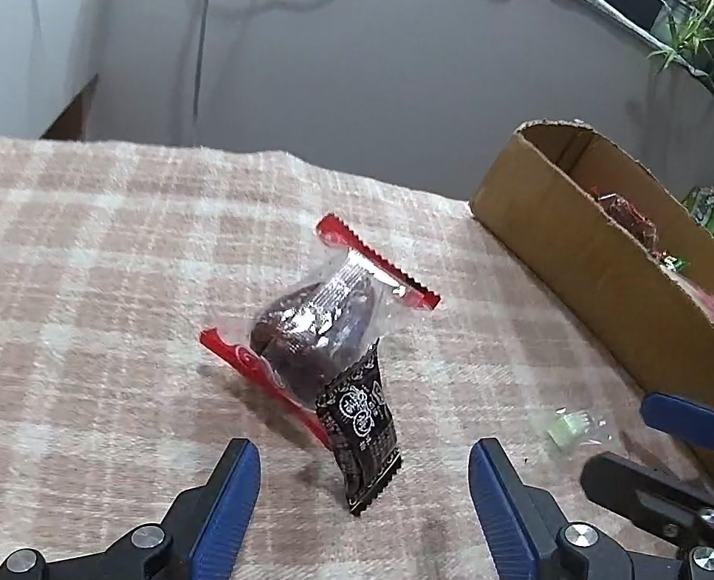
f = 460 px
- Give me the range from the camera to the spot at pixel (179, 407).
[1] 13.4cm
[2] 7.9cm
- [1]
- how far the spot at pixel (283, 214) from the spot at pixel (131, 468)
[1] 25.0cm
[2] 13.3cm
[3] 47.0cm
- [2]
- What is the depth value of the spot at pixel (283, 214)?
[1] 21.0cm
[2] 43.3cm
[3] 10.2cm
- [1]
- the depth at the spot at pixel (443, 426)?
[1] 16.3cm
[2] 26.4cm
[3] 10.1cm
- [1]
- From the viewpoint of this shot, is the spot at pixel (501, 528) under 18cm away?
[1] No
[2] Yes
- [2]
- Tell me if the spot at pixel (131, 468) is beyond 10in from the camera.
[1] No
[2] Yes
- [1]
